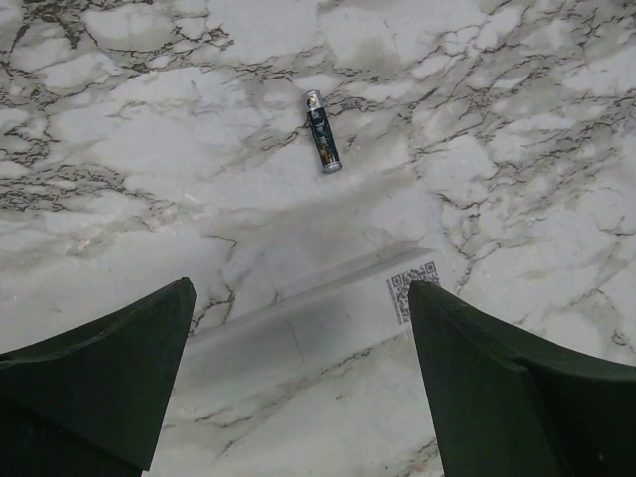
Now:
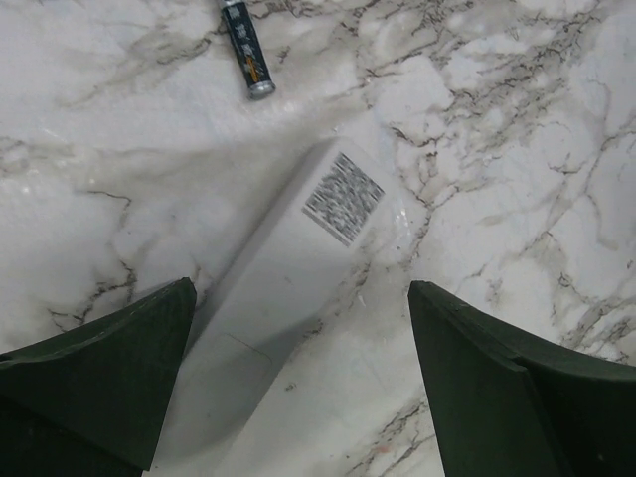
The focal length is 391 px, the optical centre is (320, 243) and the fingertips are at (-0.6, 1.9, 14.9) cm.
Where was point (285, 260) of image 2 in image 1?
[341, 293]
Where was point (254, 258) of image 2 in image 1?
[317, 290]
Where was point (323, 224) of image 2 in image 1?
[373, 266]
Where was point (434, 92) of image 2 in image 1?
[478, 164]
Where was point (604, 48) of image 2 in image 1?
out of view
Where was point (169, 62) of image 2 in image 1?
[269, 148]
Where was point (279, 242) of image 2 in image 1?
[337, 279]
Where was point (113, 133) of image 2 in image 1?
[229, 197]
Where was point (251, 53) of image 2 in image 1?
[326, 142]
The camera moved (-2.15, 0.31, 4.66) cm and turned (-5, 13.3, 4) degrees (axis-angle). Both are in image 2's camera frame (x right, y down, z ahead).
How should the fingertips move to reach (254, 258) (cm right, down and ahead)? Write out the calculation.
Same point in image 1: (317, 290)
Lens distortion: small
With the camera's turn undone = (317, 290) rotated by (5, -13.3, -4) degrees = (227, 260)
Disparity in x = 227 - 254 = -27 px
Pixels from centre = 227 - 320 = -93 px
Depth = (focal length * move right - pixels from centre * move ahead) / disparity = (391 * (-2.15) - (-93) * 4.66) / (-27) = (-840.65 - (-433.38)) / (-27) = -407.27 / (-27) = 15.1 cm
Right of the camera = (x - centre x) * depth / focal length = (254 - 320) * 15.1 / 391 = -2.5 cm
Down from the camera = (y - centre y) * depth / focal length = (258 - 243) * 15.1 / 391 = 0.6 cm
Offset = (right, down, depth) - fingertips = (-2.5, 0.6, 15.1) - (-0.6, 1.9, 14.9) = (-1.9, -1.3, 0.2) cm
Between the fingers? maybe
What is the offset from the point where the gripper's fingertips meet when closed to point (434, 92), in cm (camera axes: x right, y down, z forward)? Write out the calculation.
Same point in image 1: (478, 164)
Lens distortion: small
With the camera's turn undone = (478, 164) rotated by (5, -13.3, -4) degrees = (375, 126)
Disparity in x = 375 - 434 = -59 px
Pixels from centre = 375 - 320 = 55 px
Depth = (focal length * move right - pixels from centre * move ahead) / disparity = (391 * (-2.15) - 55 * 4.66) / (-59) = (-840.65 - 256.3) / (-59) = -1096.95 / (-59) = 18.6 cm
Right of the camera = (x - centre x) * depth / focal length = (434 - 320) * 18.6 / 391 = 5.4 cm
Down from the camera = (y - centre y) * depth / focal length = (92 - 243) * 18.6 / 391 = -7.2 cm
Offset = (right, down, depth) - fingertips = (5.4, -7.2, 18.6) - (-0.6, 1.9, 14.9) = (6.0, -9.1, 3.7) cm
Between the fingers? no
